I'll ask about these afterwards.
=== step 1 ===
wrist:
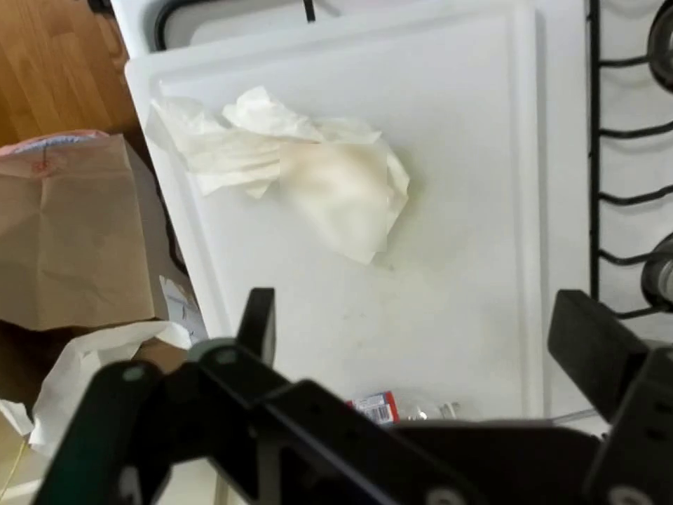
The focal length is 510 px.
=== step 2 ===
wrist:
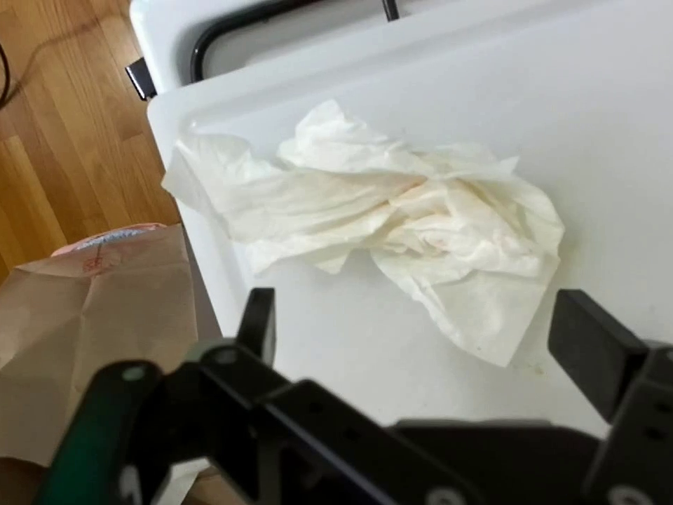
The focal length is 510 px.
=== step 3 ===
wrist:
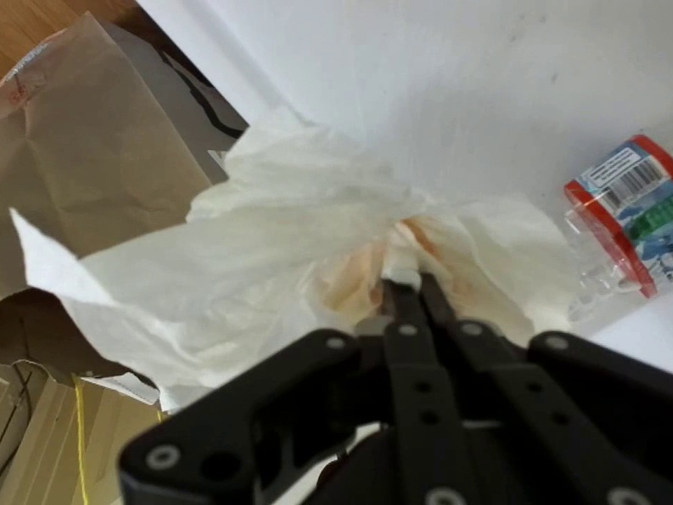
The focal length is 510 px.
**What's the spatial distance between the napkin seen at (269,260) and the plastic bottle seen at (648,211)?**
Roughly 18.4 cm

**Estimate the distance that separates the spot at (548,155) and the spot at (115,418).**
Roughly 152.7 cm

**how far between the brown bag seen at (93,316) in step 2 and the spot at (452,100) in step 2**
Roughly 41.0 cm

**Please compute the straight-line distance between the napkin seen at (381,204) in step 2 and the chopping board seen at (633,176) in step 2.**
Roughly 13.7 cm

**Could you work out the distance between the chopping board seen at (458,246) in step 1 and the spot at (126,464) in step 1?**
Roughly 37.1 cm

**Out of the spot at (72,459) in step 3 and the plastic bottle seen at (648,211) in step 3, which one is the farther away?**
The spot at (72,459) in step 3

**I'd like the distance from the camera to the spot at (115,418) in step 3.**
Roughly 148.0 cm

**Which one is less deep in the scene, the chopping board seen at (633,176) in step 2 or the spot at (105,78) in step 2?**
The chopping board seen at (633,176) in step 2

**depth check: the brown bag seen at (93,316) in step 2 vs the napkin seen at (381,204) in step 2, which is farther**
The brown bag

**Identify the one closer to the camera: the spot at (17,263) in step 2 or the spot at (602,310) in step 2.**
The spot at (602,310) in step 2

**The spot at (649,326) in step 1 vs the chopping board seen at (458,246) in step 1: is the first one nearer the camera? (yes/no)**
No

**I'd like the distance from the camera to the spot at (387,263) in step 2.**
Roughly 25.7 cm

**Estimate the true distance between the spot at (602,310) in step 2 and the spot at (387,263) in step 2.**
Roughly 12.5 cm

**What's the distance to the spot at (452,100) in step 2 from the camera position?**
Roughly 25.8 cm

